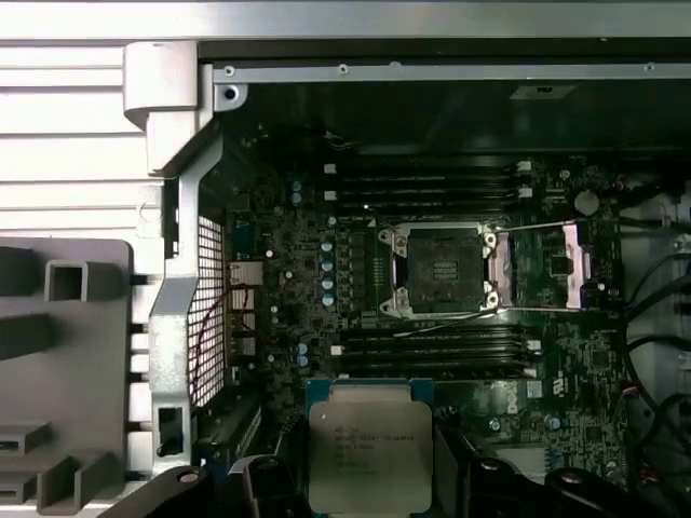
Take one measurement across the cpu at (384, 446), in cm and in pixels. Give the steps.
Real size ≈ 4.2 cm
Opposite edges: (309, 446), (432, 446)
Size in pixels = 432 − 309 = 123 px
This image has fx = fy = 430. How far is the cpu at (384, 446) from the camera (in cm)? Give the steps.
Depth = focal length × real size ÷ size in pixels = 430 × 4.2 ÷ 123 = 14.7 cm
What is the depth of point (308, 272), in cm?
33.4
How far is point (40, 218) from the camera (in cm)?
34.9
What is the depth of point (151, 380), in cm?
18.0
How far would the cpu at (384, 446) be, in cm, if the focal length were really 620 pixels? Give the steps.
Depth = focal length × real size ÷ size in pixels = 620 × 4.2 ÷ 123 = 21.2 cm
